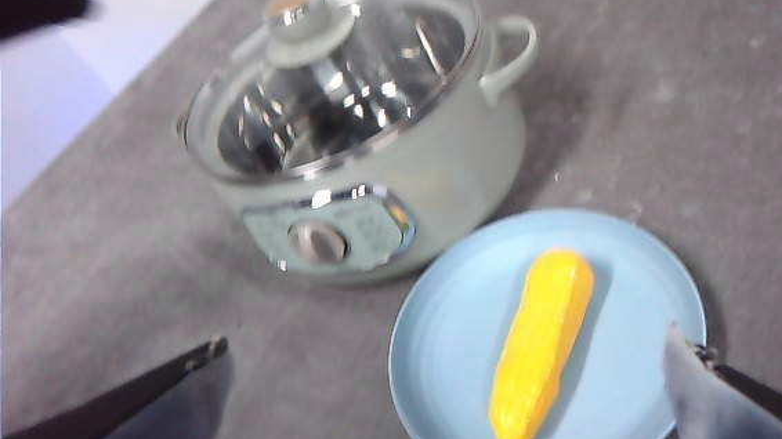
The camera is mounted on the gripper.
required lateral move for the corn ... Right.
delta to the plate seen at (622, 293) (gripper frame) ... 11.3cm to the right / 11.4cm down / 25.6cm forward.
